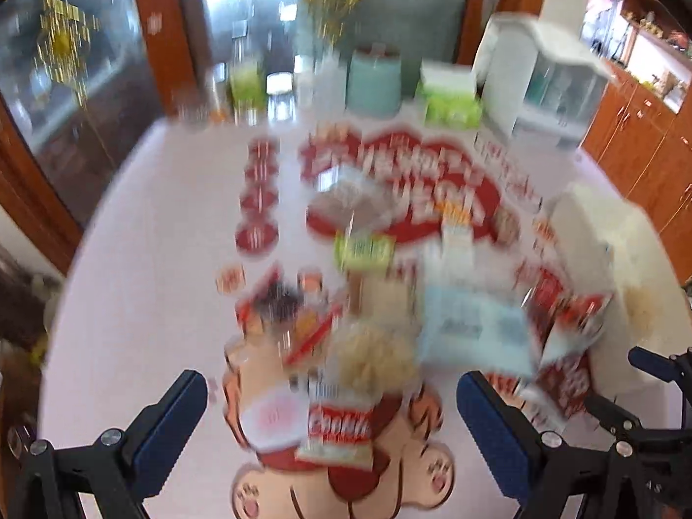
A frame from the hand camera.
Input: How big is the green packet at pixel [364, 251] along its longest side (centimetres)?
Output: 6.6 cm
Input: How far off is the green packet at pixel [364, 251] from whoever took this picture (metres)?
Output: 0.337 m
